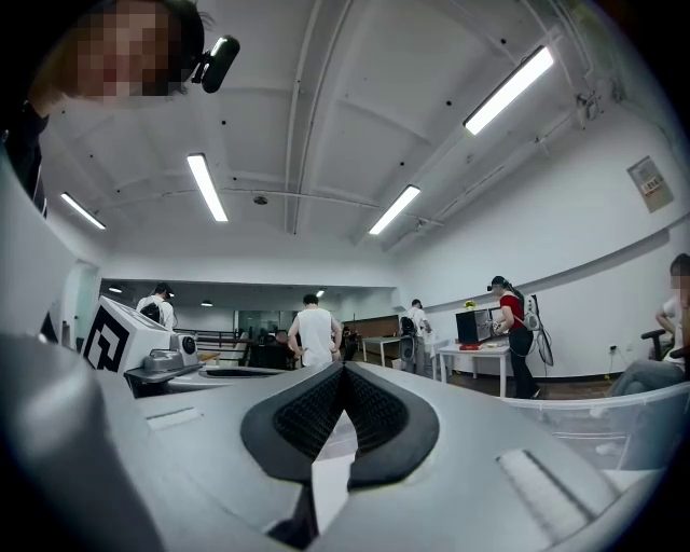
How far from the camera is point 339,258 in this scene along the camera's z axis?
3.53 meters

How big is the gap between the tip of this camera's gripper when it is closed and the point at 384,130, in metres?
2.35

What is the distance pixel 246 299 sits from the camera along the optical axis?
4331mm

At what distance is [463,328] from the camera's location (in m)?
1.93

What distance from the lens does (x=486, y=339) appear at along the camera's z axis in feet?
5.75

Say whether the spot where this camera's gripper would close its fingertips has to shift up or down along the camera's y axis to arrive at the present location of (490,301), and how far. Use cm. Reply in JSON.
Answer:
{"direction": "down", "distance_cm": 28.2}

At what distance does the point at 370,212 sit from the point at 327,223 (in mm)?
932

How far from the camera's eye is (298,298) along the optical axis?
15.595 ft

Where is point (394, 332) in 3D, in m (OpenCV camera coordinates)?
(1.314, 1.482, 4.320)

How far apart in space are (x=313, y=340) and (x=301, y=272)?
1713 mm

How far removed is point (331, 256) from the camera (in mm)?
3484

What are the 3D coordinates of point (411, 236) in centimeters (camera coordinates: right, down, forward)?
(135.1, -89.8, 322.3)

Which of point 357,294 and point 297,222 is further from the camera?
point 357,294

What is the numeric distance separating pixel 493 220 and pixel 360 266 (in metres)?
2.66

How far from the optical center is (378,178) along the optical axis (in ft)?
7.38

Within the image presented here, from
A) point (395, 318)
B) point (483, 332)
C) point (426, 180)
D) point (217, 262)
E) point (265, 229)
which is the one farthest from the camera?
point (395, 318)

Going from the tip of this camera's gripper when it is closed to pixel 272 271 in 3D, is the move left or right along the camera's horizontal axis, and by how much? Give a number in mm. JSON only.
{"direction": "left", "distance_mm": 1426}

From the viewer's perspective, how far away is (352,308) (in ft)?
17.08

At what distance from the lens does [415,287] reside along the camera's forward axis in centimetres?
352.2

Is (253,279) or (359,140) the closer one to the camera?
(359,140)

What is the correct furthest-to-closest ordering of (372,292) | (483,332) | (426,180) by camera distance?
(372,292) > (426,180) > (483,332)

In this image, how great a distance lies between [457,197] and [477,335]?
78.64 inches

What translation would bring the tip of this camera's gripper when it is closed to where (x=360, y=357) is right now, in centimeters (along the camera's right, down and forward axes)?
(42.5, 231.5, 455.0)

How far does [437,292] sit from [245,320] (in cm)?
511.3

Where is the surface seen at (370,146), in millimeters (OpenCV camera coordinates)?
(300, -1709, 1732)

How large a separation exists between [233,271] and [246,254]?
1.308 feet
